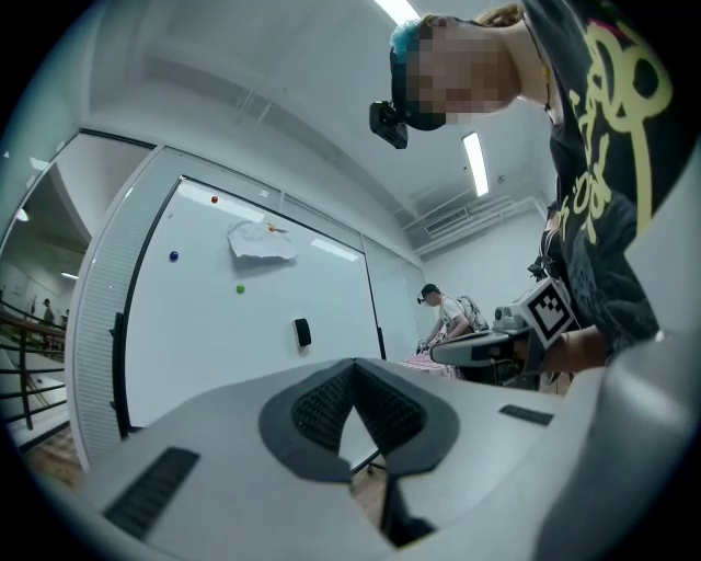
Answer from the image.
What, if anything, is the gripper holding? Nothing
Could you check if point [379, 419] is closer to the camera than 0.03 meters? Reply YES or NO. NO
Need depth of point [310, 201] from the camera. 1.7 meters
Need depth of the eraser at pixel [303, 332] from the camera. 0.6 meters
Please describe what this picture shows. A fisheye view over a gripper's dark jaws shows a whiteboard with magnets and a sheet of paper, a person in a dark patterned shirt leaning in at the right, and another person with a backpack in the background.
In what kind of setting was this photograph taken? An indoor room with white walls
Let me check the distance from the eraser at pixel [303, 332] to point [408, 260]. 3.3 meters
